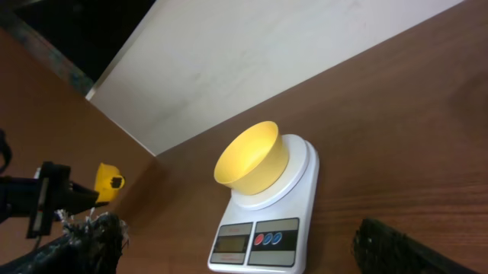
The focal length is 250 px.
Depth estimate for the small yellow scoop at (110, 181), please. Tell me briefly.
Roughly 40.7 centimetres.

Q: lateral offset of the small yellow scoop at (110, 181) from the end effector's fingertips. Tell me briefly.
Probably 21.8 centimetres left.

